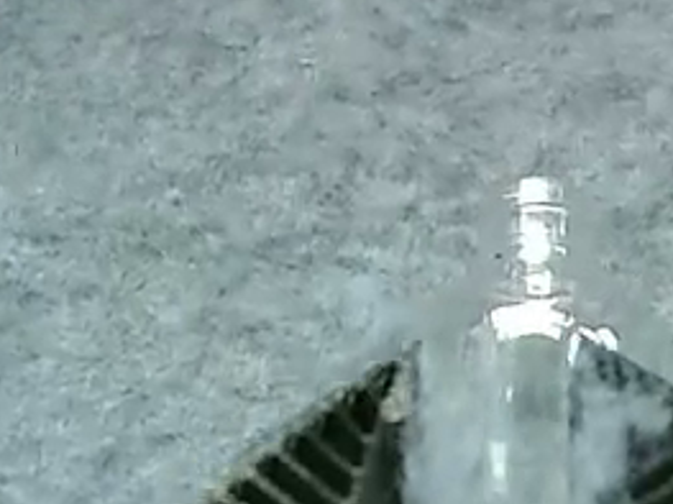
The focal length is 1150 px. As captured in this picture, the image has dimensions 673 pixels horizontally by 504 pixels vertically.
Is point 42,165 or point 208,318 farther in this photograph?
point 42,165

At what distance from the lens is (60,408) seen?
205 millimetres

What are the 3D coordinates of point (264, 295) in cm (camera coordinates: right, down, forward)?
(-1.3, 0.8, 20.9)

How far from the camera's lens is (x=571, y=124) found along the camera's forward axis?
0.709 feet

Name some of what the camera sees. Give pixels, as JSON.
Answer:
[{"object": "clear bottle", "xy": [533, 257]}]

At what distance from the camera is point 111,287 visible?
0.707 feet

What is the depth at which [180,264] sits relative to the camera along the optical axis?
8.48 inches

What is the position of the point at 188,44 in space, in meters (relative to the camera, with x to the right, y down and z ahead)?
(-0.030, -0.043, 0.243)

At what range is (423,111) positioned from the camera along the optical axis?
22.4cm

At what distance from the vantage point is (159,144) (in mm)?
231

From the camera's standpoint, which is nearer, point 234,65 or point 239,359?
point 239,359

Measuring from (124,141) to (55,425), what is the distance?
0.059 meters

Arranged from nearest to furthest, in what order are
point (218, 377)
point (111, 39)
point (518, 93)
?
point (218, 377)
point (518, 93)
point (111, 39)

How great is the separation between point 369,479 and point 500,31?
136 millimetres

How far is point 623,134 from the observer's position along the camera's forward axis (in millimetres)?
213

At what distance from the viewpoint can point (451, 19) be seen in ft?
0.771

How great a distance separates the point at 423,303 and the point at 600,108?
53 millimetres

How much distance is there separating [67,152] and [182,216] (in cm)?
3.0
